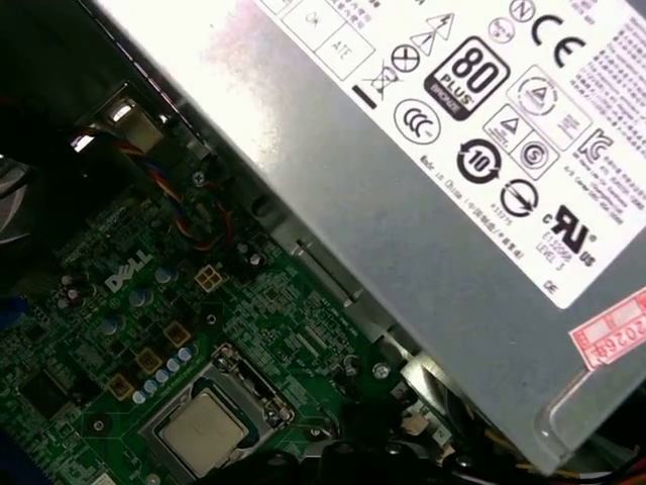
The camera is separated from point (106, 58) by 144 mm.
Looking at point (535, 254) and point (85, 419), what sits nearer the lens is point (535, 254).
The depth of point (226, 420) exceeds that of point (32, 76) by 65 mm.
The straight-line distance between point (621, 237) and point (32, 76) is 163 mm.
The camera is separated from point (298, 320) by 200 mm.
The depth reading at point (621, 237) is 61 mm.
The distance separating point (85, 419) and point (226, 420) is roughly 71 mm.
